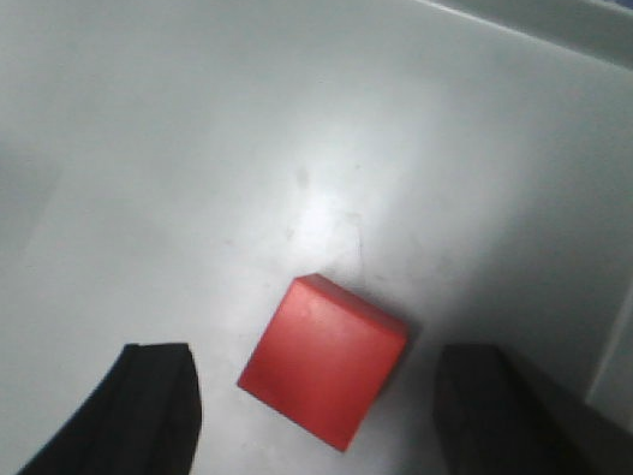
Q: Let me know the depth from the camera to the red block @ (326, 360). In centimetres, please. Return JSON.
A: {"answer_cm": 16.2}
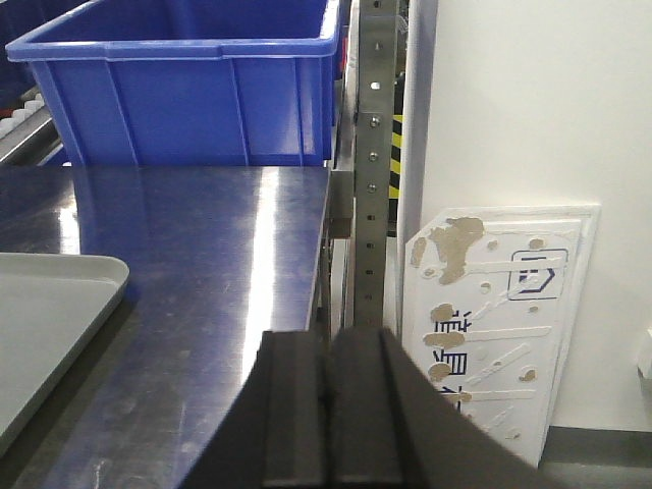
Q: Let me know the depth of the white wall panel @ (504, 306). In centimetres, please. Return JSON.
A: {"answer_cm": 88.8}
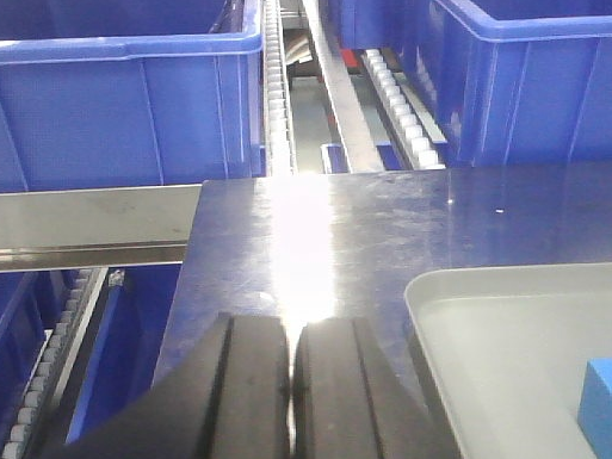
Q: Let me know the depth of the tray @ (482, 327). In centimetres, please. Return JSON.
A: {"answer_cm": 35.8}
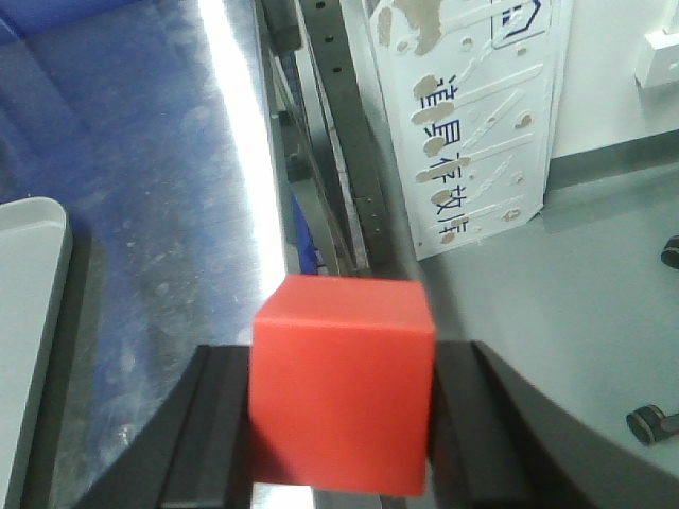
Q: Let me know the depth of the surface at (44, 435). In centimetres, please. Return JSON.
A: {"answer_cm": 26.8}
